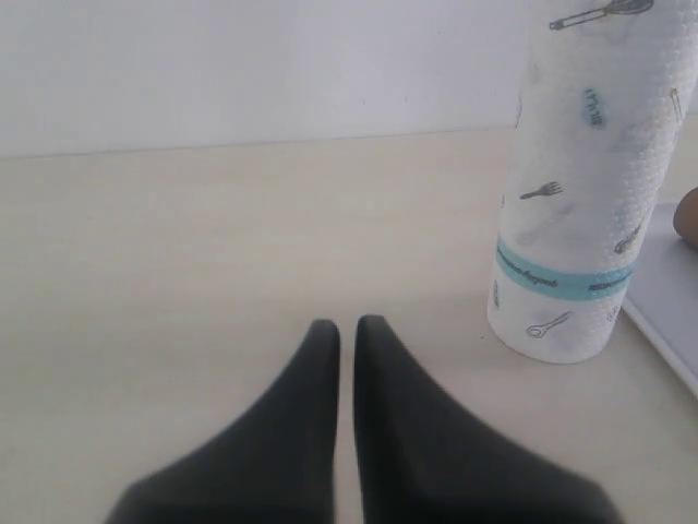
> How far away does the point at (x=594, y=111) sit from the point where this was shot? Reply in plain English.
Depth: 25.9 cm.
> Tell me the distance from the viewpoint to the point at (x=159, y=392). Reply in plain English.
Roughly 34.7 cm from the viewpoint.
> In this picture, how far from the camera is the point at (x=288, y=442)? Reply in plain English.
It's roughly 6.7 cm from the lens.
